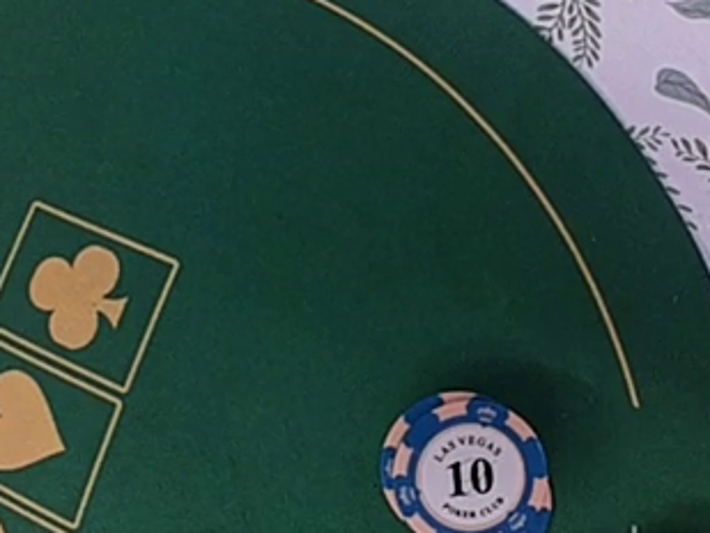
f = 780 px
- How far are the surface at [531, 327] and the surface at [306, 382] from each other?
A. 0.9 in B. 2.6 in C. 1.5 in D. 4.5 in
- B
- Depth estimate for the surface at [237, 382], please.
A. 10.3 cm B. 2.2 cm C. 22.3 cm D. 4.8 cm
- C
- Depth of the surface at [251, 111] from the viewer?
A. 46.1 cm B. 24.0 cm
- B
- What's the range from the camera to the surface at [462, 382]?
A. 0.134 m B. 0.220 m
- B
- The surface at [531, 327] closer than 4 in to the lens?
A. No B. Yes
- A
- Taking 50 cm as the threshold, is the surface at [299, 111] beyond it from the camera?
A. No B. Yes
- A
